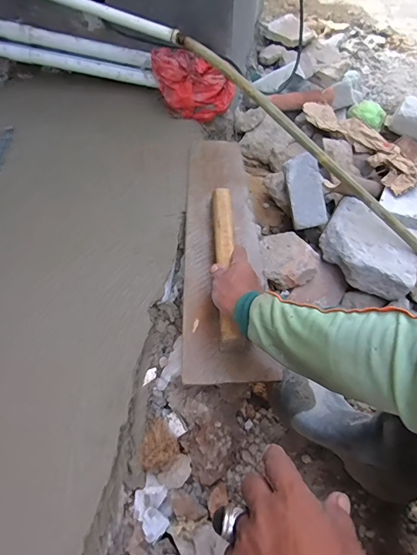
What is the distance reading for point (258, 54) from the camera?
1.45 m

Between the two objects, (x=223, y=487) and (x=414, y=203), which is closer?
(x=223, y=487)

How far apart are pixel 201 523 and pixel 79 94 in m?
0.93

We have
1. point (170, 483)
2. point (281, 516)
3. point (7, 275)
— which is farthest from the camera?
point (7, 275)

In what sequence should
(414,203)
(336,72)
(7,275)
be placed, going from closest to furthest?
1. (7,275)
2. (414,203)
3. (336,72)

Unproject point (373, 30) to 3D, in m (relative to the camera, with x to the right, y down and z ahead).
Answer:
(0.753, -1.127, 1.796)

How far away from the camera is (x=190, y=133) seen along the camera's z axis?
90.5 centimetres

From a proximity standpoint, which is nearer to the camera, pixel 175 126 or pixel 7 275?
pixel 7 275

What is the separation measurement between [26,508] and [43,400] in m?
0.14

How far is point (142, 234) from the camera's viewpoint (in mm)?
739

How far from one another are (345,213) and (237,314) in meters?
0.46

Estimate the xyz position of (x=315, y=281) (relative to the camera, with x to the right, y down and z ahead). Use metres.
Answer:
(0.230, 0.009, 0.848)

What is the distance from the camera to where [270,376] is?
0.60 m

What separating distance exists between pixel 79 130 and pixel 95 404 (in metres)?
0.61

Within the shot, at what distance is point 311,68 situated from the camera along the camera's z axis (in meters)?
1.32

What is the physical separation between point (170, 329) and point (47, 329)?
20.9 cm

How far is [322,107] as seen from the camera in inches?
44.17

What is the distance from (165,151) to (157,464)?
0.62 m

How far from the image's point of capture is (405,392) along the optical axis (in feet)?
1.17

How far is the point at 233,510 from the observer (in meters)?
0.32

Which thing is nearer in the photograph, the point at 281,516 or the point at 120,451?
the point at 281,516

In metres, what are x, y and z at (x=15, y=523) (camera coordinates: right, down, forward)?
(-0.260, 0.333, 0.531)

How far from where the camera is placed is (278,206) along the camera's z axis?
0.97 metres
